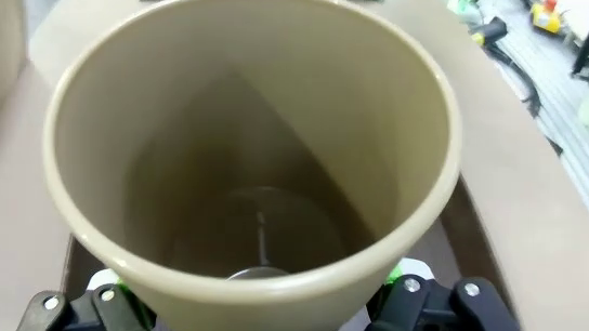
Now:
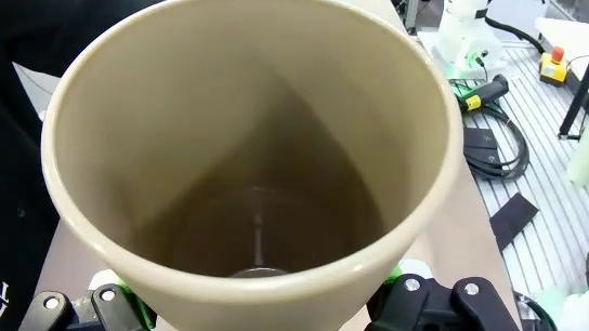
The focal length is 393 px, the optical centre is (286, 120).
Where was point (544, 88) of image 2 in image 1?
[538, 37]
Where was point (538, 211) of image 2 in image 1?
[562, 152]
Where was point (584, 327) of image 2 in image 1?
out of view
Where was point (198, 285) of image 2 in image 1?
on the gripper
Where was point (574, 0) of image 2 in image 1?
out of view
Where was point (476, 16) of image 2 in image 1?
out of view
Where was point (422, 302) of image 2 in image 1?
on the gripper
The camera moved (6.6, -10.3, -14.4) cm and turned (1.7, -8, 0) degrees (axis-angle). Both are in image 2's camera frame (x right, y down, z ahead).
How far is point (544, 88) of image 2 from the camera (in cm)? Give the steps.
Match in image 1: (538, 37)
Lens distortion: too large to triangulate
Depth by eye ≈ 92.3 cm
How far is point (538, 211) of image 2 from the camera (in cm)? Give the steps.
Match in image 1: (562, 152)
Lens distortion: too large to triangulate
Depth by eye ≈ 62.3 cm
